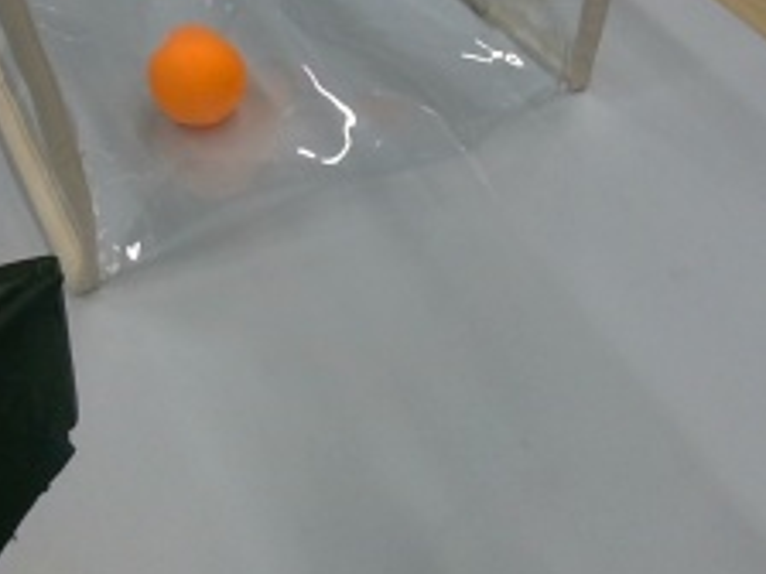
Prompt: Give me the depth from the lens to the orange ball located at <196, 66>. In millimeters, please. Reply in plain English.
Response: Seen from the camera, the orange ball located at <196, 66> lies at a depth of 302 mm.

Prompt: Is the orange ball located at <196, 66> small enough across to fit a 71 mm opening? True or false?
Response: true

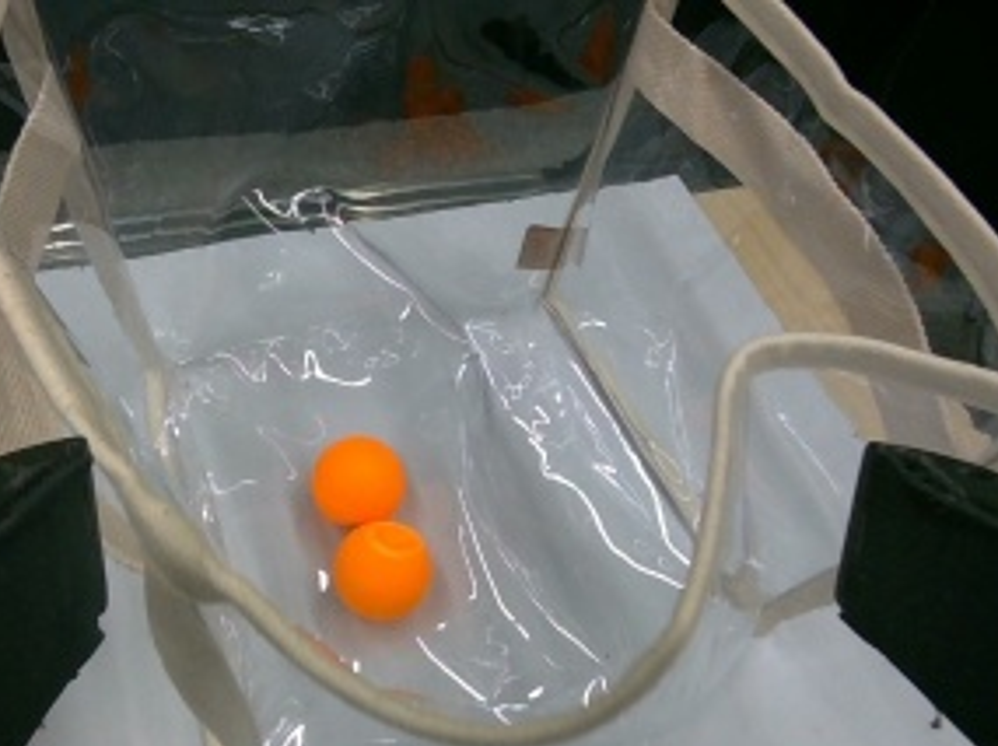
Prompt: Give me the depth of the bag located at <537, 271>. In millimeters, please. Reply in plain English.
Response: Seen from the camera, the bag located at <537, 271> lies at a depth of 403 mm.

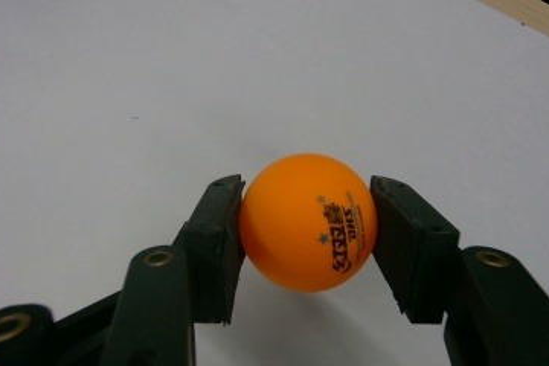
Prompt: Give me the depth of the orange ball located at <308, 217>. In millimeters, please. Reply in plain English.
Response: Seen from the camera, the orange ball located at <308, 217> lies at a depth of 73 mm.

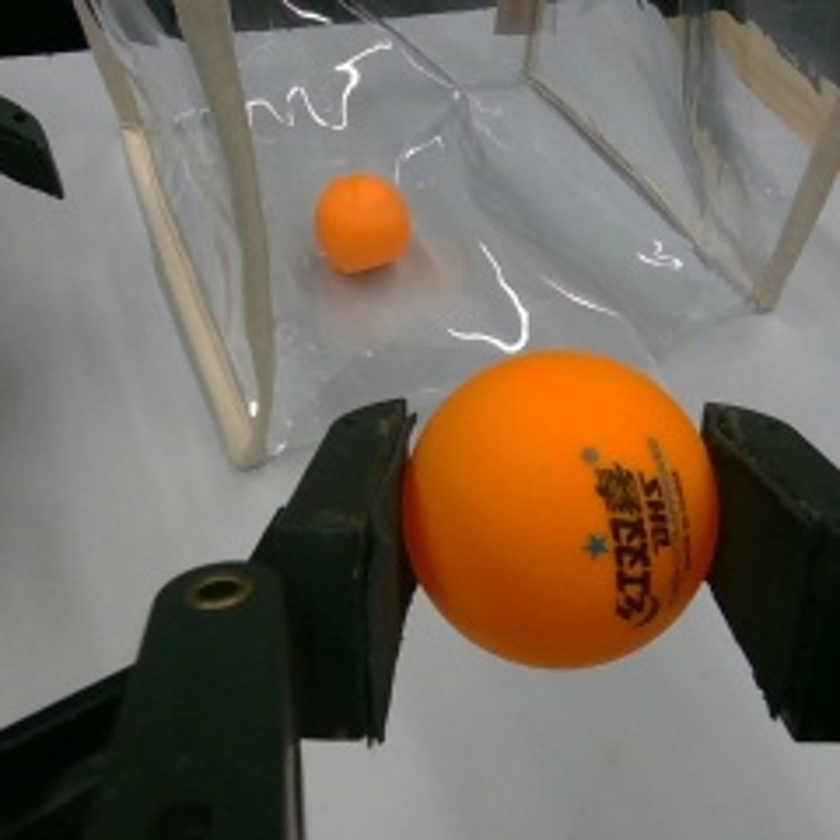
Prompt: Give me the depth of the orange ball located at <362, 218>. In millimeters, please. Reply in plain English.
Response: Seen from the camera, the orange ball located at <362, 218> lies at a depth of 298 mm.

